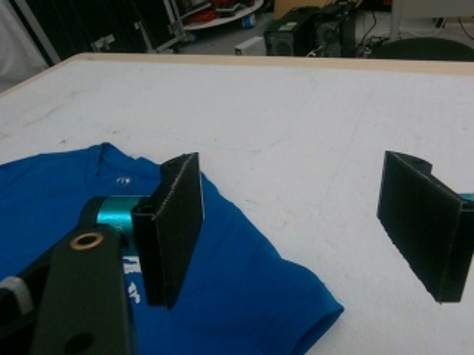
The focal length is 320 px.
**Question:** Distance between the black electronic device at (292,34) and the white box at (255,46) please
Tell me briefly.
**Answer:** 38.7 centimetres or so.

